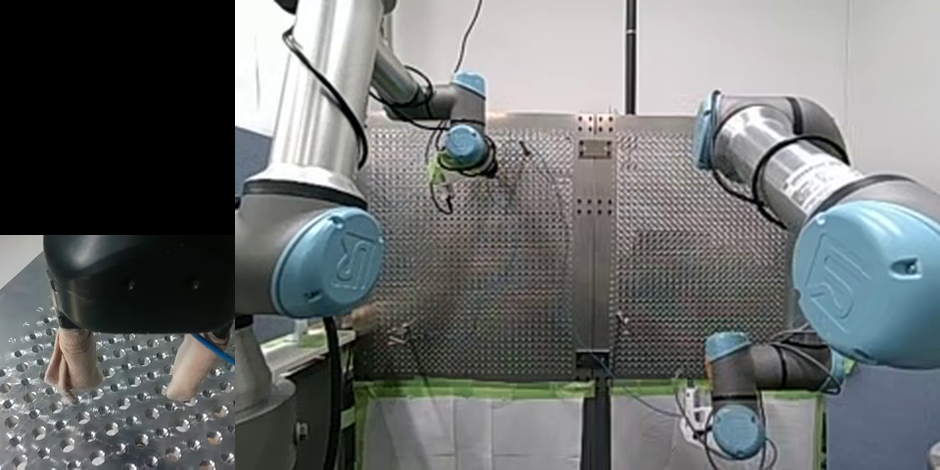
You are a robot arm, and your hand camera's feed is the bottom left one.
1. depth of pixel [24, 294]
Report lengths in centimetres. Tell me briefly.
Looking through the camera, pixel [24, 294] is about 27.6 cm away.
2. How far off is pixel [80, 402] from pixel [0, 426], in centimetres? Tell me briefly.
The distance separating pixel [0, 426] and pixel [80, 402] is roughly 5.2 cm.
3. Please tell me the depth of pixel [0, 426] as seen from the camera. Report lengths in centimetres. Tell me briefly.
The distance from the camera to pixel [0, 426] is 18.9 cm.
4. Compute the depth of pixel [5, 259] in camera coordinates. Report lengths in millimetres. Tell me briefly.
From where the picture was taken, pixel [5, 259] is about 317 mm away.
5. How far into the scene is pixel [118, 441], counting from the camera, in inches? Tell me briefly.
Pixel [118, 441] has a depth from the camera of 7.1 in.
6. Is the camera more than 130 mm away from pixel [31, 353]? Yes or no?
Yes
